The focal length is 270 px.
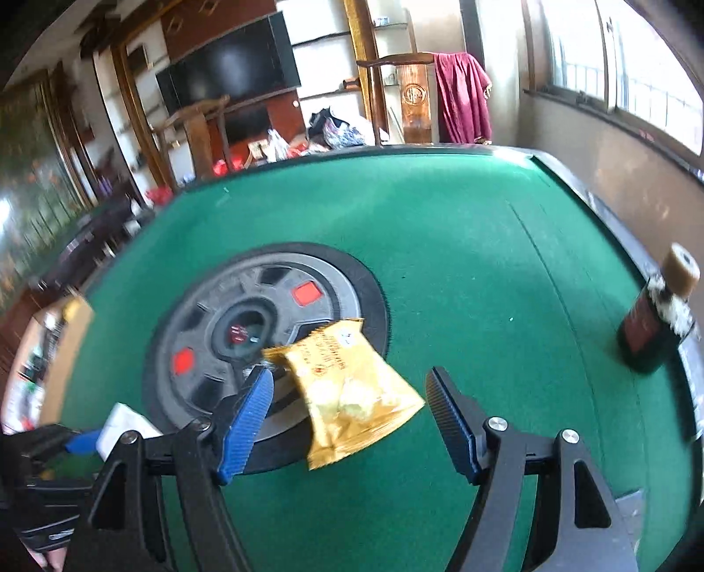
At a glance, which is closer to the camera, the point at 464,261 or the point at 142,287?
the point at 464,261

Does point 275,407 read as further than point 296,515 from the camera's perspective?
Yes

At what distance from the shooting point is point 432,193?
0.32 metres

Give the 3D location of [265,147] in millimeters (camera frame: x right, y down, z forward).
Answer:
(-700, -1266, 1950)

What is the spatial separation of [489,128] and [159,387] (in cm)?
118.8

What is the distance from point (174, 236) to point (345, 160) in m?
0.33

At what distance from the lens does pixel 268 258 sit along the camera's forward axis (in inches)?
10.73

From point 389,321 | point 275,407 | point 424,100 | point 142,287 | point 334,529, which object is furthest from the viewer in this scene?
point 424,100

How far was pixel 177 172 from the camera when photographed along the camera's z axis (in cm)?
219.4

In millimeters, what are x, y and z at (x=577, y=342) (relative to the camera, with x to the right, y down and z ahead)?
(169, 32, 146)

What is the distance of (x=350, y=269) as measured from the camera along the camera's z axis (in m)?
0.24

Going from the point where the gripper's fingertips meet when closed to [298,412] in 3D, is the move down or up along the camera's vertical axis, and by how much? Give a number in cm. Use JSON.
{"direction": "down", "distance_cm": 3.4}

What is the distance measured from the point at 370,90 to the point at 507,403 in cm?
200.8

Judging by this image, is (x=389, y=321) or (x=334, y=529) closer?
(x=334, y=529)

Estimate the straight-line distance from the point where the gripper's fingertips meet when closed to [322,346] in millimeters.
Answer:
29

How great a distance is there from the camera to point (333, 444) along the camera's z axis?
0.392ft

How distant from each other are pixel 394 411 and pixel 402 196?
273 mm

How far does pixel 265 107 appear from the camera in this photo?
1708 mm

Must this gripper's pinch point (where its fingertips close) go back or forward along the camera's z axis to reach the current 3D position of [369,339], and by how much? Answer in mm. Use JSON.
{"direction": "forward", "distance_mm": 55}

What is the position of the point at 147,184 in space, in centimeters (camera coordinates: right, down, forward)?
(-219.9, -124.5, 216.5)

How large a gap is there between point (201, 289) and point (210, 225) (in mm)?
166

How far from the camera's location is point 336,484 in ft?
0.40

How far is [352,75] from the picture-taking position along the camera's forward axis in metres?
1.51

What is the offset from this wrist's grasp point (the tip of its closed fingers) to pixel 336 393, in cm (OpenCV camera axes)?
(-0.7, 1.1, 0.1)

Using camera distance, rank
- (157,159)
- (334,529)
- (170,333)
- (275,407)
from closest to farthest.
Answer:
(334,529)
(275,407)
(170,333)
(157,159)

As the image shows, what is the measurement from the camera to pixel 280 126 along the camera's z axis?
1837mm

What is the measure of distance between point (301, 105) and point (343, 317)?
2181mm
